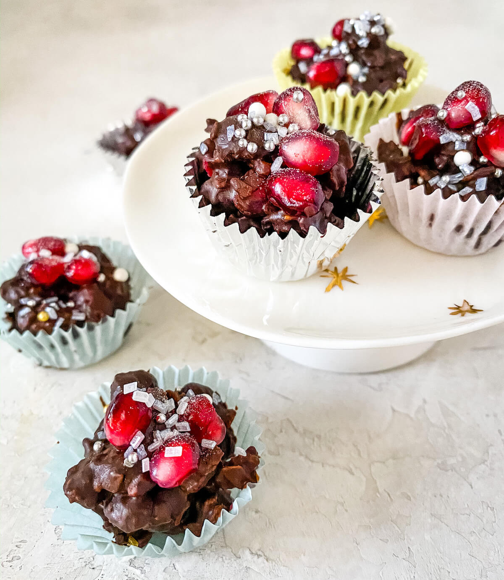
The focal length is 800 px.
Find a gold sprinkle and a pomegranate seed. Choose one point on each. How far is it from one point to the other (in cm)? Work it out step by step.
Gold sprinkle: pixel (463, 309), depth ≈ 15.9 cm
Pomegranate seed: pixel (309, 151), depth ≈ 14.9 cm
Gap across the image ≈ 4.3 cm
Depth gap = 15.9 - 14.9 = 1.0 cm
Total distance = √(gap across the image² + depth gap²) = √(4.3² + 1.0²) = 4.4 cm
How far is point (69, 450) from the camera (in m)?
0.16
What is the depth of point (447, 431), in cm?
17.8
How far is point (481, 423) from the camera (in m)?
0.18
